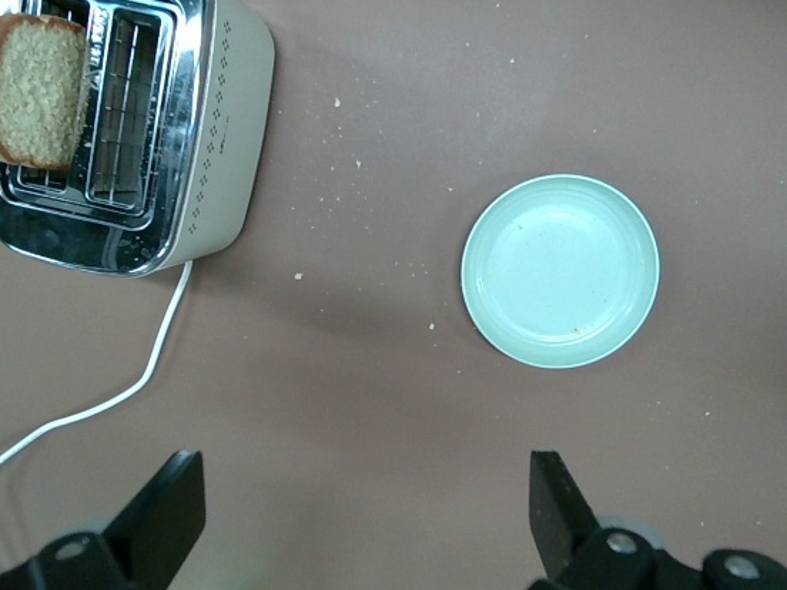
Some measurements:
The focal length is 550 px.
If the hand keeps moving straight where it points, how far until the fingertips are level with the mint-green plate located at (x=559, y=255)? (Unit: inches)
16.1 in.
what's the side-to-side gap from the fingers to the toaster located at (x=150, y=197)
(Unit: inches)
6.9 in left.
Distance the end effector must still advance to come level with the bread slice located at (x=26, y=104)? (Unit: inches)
8.7 in.
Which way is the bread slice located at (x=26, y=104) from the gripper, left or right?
Left.
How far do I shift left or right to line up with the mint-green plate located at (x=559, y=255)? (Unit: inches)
6.7 in right.
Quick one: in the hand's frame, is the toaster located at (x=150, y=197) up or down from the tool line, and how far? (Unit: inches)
3.2 in up.
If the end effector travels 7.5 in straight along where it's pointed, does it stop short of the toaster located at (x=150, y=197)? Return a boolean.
True
